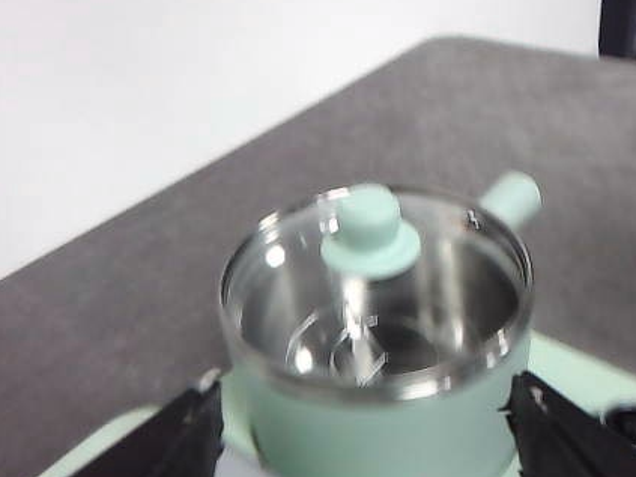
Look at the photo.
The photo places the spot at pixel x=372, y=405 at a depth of 0.289 meters.
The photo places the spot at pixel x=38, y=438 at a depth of 0.480 meters.
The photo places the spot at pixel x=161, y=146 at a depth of 0.726 meters.
